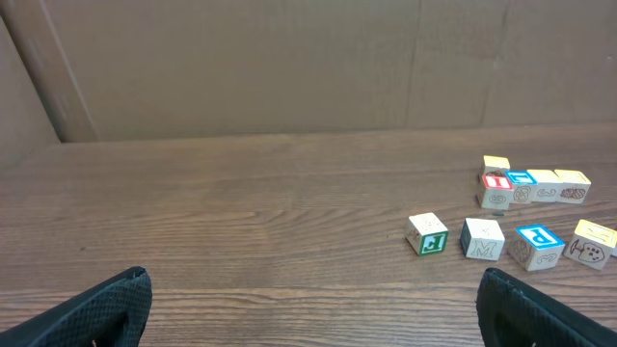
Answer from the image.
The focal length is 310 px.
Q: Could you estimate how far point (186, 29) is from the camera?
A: Approximately 21.1 inches.
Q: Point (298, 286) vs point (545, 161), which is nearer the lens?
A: Going with point (298, 286).
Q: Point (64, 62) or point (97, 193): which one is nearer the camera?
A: That would be point (97, 193).
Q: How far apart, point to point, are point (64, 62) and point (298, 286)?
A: Estimated: 24.3 inches.
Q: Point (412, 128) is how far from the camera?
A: The depth is 23.9 inches.
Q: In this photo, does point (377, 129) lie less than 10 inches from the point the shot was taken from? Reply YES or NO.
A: NO
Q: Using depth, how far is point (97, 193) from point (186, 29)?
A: approx 12.0 inches
